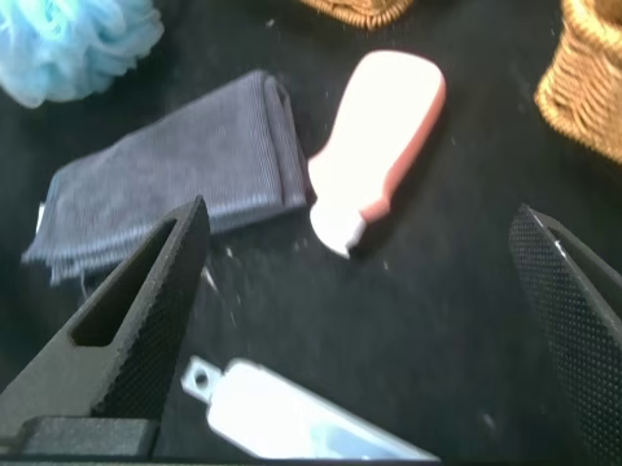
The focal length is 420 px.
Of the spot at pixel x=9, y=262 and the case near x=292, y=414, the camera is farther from the spot at pixel x=9, y=262.
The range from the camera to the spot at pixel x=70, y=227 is 28 cm.
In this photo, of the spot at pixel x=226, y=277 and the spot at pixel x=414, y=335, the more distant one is the spot at pixel x=226, y=277.
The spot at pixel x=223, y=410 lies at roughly 22 cm from the camera.
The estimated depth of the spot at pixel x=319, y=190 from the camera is 23 cm.
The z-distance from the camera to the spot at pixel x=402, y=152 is 22 cm.
